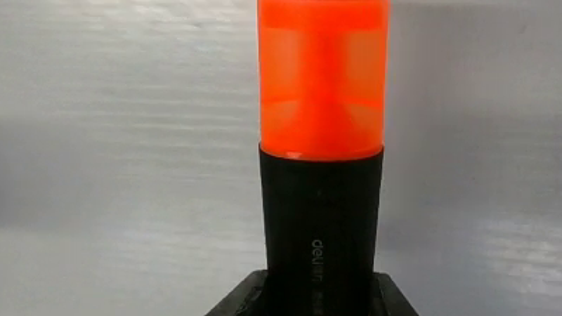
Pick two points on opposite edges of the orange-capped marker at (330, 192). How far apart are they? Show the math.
Real span ≈ 2.6 cm
Edges: (263, 192), (378, 192)
Span in pixels = 378 - 263 = 115 px
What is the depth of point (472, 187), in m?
0.18
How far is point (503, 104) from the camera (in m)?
0.17
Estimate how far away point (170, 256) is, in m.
0.20
